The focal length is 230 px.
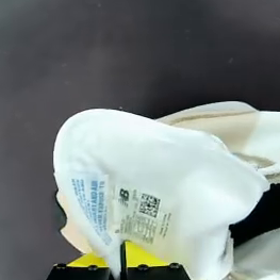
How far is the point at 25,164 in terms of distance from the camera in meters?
0.19

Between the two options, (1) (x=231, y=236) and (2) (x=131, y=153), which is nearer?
(2) (x=131, y=153)

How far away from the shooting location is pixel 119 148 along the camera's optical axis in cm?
10.8

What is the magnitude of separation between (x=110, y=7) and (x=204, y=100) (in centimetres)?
11.3

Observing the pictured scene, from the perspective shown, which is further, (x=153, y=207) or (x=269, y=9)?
(x=269, y=9)

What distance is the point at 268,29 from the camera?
153 mm

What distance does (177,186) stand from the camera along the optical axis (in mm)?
108

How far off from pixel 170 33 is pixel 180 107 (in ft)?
0.20

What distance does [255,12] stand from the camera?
0.505 feet

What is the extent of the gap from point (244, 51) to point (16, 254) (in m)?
0.29

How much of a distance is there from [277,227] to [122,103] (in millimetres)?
165

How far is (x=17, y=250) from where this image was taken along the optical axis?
194 mm

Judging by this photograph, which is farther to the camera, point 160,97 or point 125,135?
point 160,97

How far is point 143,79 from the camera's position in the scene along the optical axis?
0.559 ft

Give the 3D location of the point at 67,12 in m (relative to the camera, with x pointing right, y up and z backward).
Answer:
(-0.065, 0.122, -0.180)

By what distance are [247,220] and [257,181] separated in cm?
8.1

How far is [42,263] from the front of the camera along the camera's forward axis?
18.9 centimetres

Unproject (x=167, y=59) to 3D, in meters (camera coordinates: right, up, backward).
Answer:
(0.022, 0.063, -0.167)

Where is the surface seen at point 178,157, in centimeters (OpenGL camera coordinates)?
(1.8, -0.8, -10.4)

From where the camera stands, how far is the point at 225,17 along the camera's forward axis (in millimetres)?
159

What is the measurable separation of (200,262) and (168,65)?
138 millimetres
